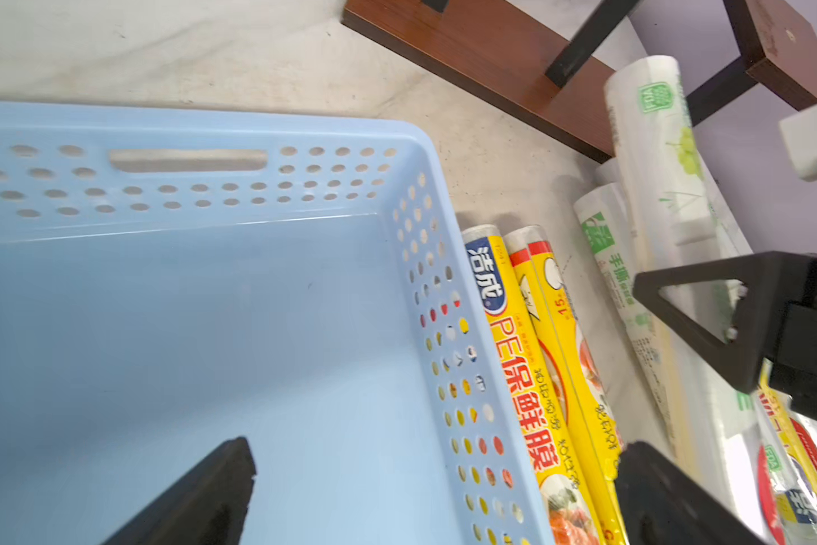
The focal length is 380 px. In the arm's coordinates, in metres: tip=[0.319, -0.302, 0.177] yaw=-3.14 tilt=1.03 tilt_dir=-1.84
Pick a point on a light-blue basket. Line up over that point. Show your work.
Light-blue basket: pixel (146, 310)
Going straight down, the gripper lands at: (331, 467)
Gap right in the image ≈ -0.112 m
Gap up in the image ≈ 0.071 m
Image right, in the arm's axes = (cos(yaw), sin(yaw)) = (cos(-3.14), sin(-3.14)) = (-1.000, -0.002)
Image up, in the arm's axes = (-sin(yaw), cos(yaw)) = (0.002, -1.000)
Move = gap right * image right + gap up * image up = -0.112 * (-1.000, -0.002) + 0.071 * (0.002, -1.000) = (0.112, -0.071) m
Target = tip + move = (0.319, -0.302) + (0.112, -0.071) = (0.431, -0.373) m
Length of the move = sqrt(0.112^2 + (-0.071)^2) = 0.133 m
Lined up before the move (within 0.02 m)? 0.133 >= 0.02, so no
